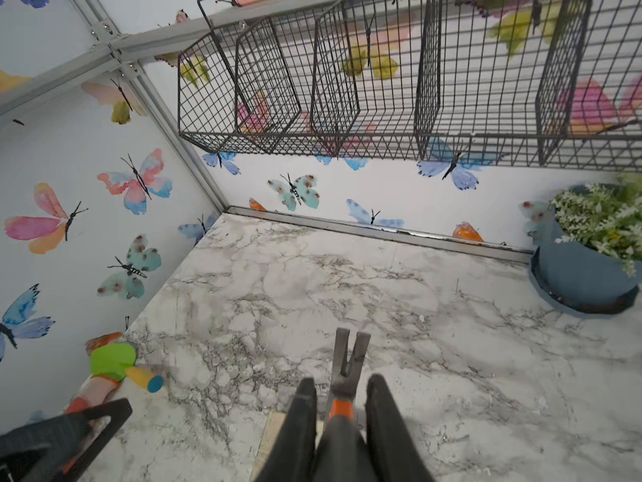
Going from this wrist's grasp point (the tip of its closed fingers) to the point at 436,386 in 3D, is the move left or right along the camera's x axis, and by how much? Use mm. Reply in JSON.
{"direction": "right", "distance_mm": 163}

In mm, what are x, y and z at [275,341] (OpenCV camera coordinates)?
(-81, 170, 499)

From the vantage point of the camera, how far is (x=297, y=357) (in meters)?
0.467

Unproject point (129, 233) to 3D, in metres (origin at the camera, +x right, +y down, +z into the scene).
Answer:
(-0.441, -0.016, 0.649)

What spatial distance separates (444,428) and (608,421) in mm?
192

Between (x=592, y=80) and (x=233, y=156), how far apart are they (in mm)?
654

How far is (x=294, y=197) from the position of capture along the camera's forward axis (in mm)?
686

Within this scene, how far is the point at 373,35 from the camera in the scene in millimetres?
364

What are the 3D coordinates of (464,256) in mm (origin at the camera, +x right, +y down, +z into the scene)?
(275, 27, 501)

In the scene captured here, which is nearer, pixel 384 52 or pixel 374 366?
pixel 384 52

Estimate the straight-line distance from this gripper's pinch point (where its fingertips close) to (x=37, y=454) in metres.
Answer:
0.174

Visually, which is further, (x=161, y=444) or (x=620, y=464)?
(x=161, y=444)

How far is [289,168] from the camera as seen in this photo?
0.627 m

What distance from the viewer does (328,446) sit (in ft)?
0.219

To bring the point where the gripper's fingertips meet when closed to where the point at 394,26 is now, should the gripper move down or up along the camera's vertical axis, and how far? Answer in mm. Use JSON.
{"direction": "up", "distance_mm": 312}

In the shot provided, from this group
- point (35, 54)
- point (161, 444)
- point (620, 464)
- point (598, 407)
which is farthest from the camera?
point (35, 54)

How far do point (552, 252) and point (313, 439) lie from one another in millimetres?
453

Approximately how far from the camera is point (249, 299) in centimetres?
57.2

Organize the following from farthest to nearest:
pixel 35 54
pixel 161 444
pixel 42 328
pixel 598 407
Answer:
1. pixel 42 328
2. pixel 35 54
3. pixel 161 444
4. pixel 598 407

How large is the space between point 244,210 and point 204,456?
1.765 ft

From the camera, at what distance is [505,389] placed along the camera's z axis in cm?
35.8

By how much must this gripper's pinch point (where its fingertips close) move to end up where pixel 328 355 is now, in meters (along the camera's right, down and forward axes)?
(0.008, 0.130, 0.360)

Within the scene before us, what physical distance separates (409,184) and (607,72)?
288 mm

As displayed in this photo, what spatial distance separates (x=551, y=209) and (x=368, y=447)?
447 mm

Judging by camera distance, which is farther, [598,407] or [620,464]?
[598,407]

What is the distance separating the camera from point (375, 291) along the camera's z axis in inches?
19.94

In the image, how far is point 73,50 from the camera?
19.94 inches
